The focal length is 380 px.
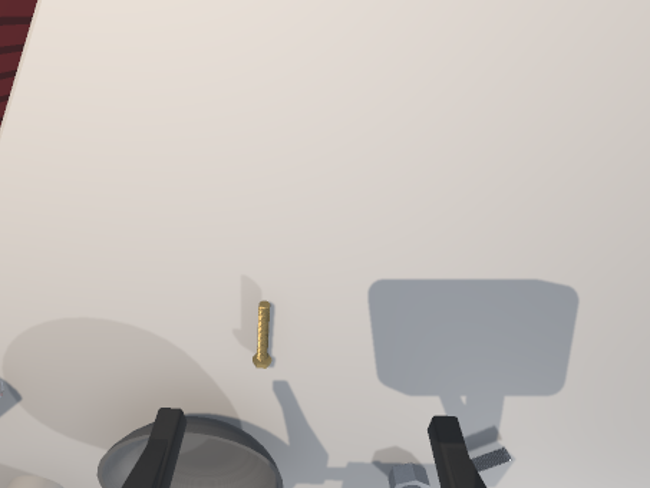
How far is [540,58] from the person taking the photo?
150mm

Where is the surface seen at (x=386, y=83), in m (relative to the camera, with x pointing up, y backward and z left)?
(0.056, -0.149, -0.021)

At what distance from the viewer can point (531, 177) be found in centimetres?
17.1

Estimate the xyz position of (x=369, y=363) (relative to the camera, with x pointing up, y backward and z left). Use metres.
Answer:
(-0.072, -0.221, -0.025)

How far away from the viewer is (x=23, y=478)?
0.257m

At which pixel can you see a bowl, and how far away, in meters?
[204,474], 0.262 meters

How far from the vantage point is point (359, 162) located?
16.2 centimetres

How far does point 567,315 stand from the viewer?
21.2cm

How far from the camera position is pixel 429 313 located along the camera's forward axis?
0.205m

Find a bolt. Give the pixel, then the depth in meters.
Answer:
[264, 322], 0.191 meters

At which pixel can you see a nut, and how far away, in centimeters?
(408, 477), 26.8 centimeters

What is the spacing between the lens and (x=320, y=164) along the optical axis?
0.529ft

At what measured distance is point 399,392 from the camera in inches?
9.27
